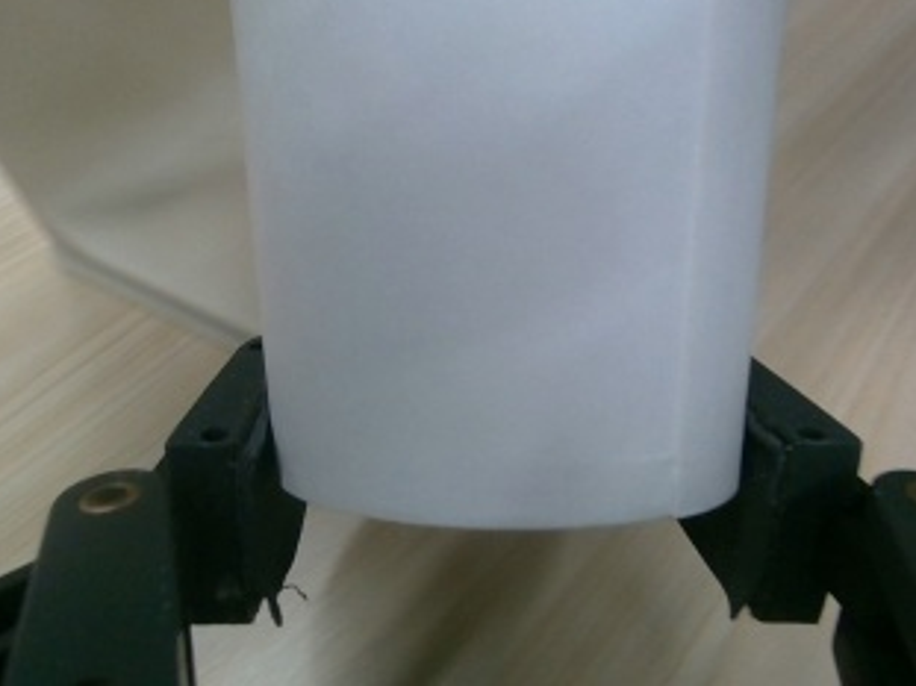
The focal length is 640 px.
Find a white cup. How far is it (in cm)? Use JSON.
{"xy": [511, 131], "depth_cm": 5.4}
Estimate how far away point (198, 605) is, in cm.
7.2
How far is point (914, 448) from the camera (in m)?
0.13
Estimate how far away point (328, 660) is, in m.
0.11
